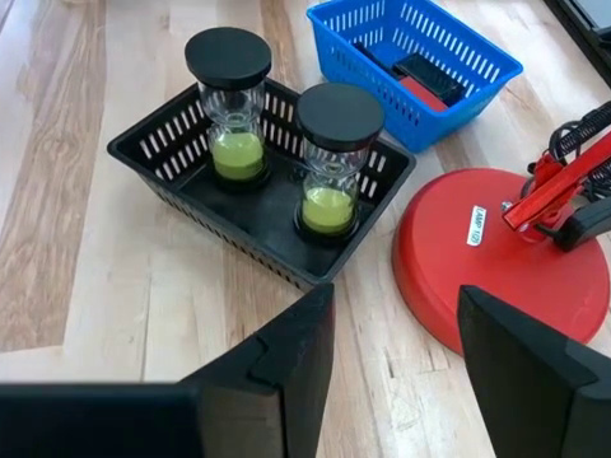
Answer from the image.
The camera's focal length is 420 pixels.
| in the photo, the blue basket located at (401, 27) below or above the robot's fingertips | above |
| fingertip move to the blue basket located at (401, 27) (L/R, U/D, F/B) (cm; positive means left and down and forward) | (-3.0, -10.1, 35.2) |
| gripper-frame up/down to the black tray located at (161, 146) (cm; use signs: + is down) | -1.4 |
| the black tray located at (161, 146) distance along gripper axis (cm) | 17.1 |
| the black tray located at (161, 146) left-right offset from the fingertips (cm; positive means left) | 13.8 |
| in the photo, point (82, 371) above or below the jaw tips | below |
